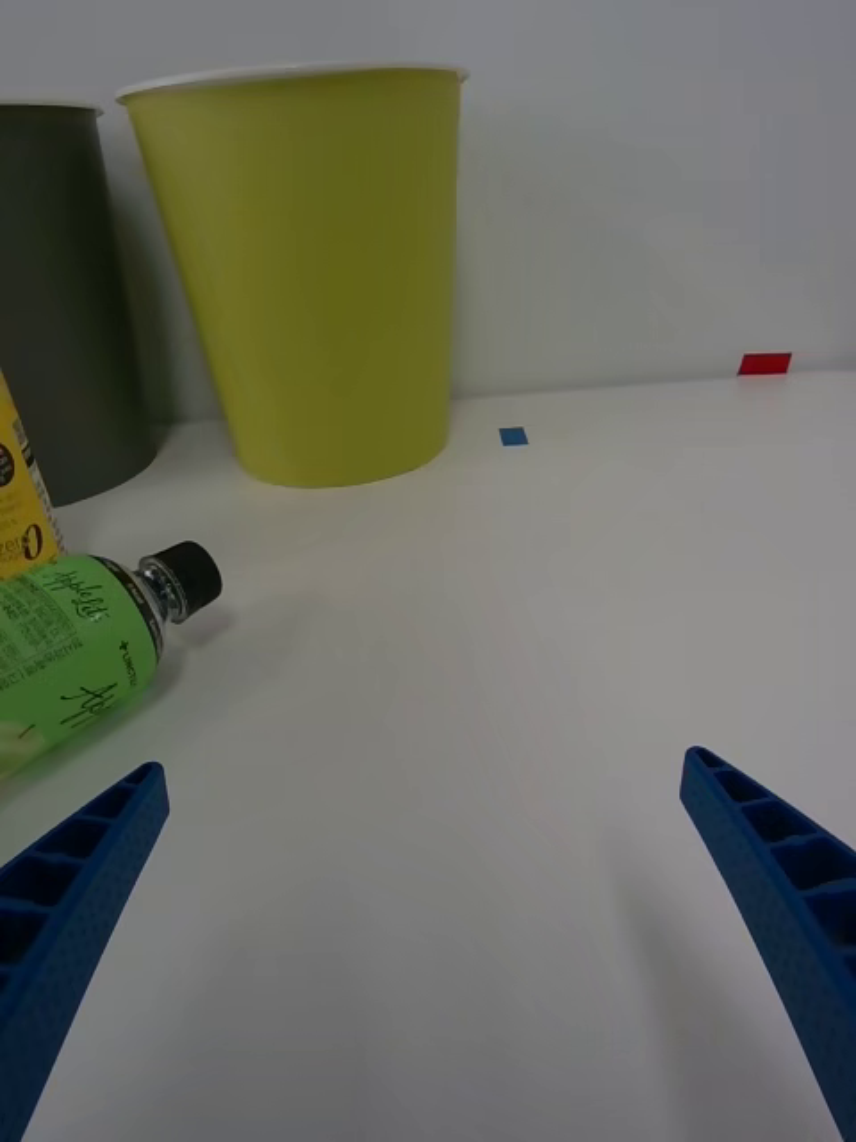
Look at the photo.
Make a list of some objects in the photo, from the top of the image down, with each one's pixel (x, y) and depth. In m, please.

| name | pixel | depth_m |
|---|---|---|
| yellow bin | [309, 213] | 0.369 |
| dark gray bin | [68, 363] | 0.441 |
| red tape piece | [753, 364] | 0.616 |
| blue tape piece | [516, 436] | 0.524 |
| green bottle | [81, 636] | 0.249 |

